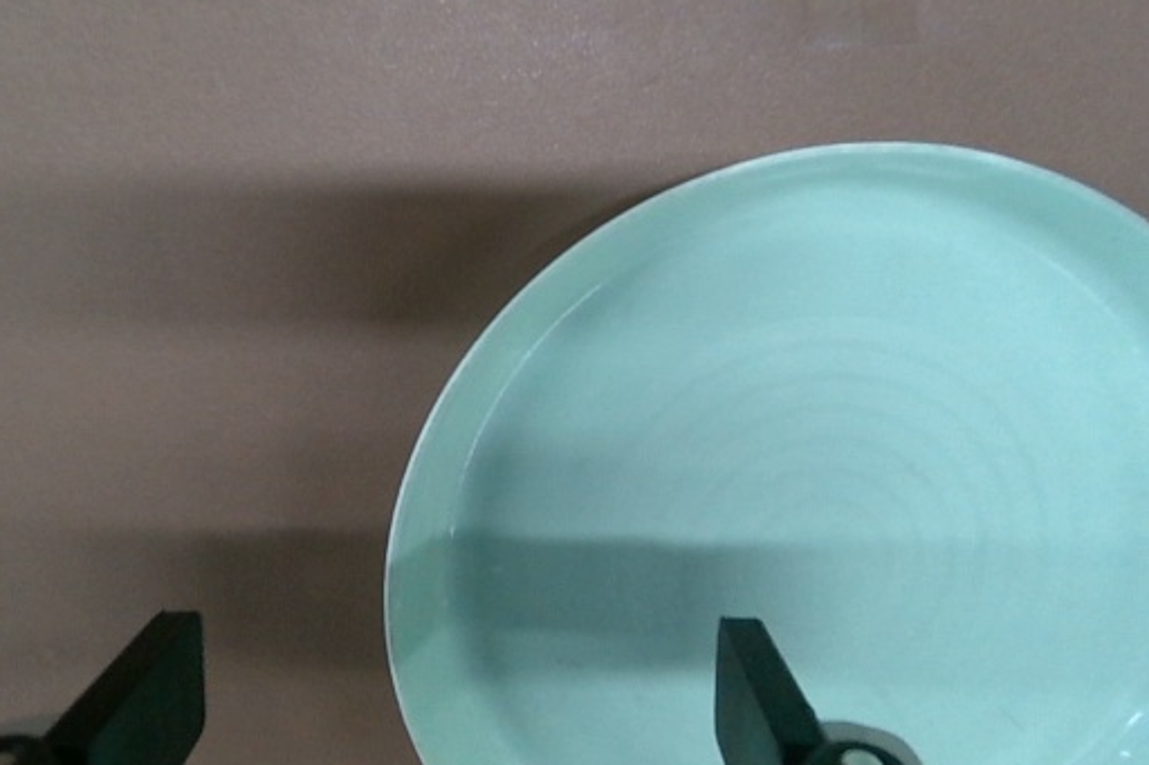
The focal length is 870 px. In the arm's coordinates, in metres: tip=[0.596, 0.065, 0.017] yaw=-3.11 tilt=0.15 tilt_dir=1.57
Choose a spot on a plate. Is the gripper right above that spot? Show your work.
Plate: at (880, 398)
Spot straight below the gripper: (468, 569)
Error right in the picture ≈ 0.087 m
Error up in the picture ≈ 0.035 m
Picture right, in the arm's axes = (cos(yaw), sin(yaw)) = (cos(-3.11), sin(-3.11)) = (-1.000, -0.032)
Picture up, in the arm's axes = (-sin(yaw), cos(yaw)) = (0.032, -1.000)
Move = error right · picture right + error up · picture up = 0.087 · (-1.000, -0.032) + 0.035 · (0.032, -1.000) = (-0.086, -0.038) m
New position = tip + move = (0.596, 0.065) + (-0.086, -0.038) = (0.510, 0.027) m
Length of the move = √((-0.086)² + (-0.038)²) = 0.094 m
Lined up (within 0.02 m)? 0.094 ≥ 0.02, so no
